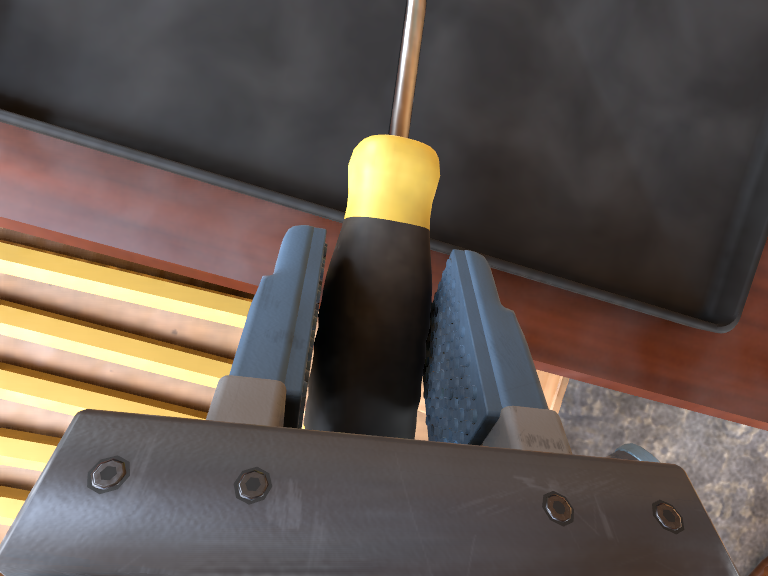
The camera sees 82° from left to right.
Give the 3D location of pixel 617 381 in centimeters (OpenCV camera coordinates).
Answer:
(12.1, 4.9, 22.9)

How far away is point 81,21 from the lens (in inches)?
7.12

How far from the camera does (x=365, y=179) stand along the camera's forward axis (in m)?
0.121

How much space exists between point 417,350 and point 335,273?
0.031 meters

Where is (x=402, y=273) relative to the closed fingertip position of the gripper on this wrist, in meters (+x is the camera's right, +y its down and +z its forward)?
(0.007, -0.004, -0.012)

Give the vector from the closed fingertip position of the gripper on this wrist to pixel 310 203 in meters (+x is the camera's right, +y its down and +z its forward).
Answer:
(-0.029, -0.035, 0.052)

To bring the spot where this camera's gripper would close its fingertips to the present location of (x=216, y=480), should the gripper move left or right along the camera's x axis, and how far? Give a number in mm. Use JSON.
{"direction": "left", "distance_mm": 20}

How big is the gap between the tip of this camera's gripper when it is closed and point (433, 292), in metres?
0.086

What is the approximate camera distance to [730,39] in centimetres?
21.6

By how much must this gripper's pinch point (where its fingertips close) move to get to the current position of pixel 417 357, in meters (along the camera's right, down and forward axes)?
(0.011, 0.019, -0.009)

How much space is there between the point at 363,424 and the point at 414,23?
11.4cm

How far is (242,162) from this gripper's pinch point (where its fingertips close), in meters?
0.103

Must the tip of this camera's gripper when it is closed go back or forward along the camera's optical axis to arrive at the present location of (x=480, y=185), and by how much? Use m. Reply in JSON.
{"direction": "forward", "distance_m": 0.076}

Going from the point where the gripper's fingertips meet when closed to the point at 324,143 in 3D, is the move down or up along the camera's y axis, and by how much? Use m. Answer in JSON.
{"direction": "up", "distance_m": 0.065}

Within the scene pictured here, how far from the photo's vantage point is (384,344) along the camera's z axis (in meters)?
0.118

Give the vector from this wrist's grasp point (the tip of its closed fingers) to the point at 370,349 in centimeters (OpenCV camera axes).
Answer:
(-0.2, 1.6, -1.5)

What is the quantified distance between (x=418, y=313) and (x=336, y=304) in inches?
0.89

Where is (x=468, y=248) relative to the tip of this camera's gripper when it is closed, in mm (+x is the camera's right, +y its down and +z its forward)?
(41, -19, 76)

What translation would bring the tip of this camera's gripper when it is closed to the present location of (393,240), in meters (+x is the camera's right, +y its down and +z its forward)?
(0.004, -0.013, -0.012)

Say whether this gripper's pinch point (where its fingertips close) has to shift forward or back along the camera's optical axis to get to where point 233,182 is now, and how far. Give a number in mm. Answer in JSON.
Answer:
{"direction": "forward", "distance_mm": 47}
